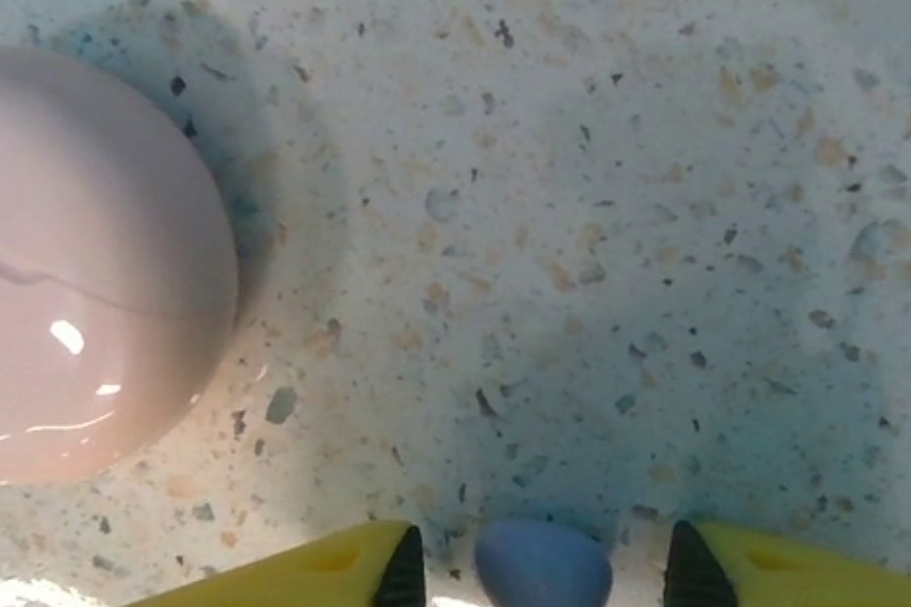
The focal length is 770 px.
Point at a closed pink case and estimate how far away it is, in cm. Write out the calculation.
Pixel: (44, 264)
Endpoints: (71, 57), (71, 478)
Span in the image = 478 − 57 = 421 px
True span ≈ 4.7 cm
Depth = focal length × true span ÷ span in the image = 770 × 4.7 ÷ 421 = 8.6 cm
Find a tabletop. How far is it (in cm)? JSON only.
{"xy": [790, 87], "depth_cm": 8.2}
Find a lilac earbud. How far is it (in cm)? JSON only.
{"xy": [544, 588], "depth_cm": 8.5}
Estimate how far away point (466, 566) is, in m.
0.10
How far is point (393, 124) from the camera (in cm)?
9.0
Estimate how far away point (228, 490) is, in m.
0.10
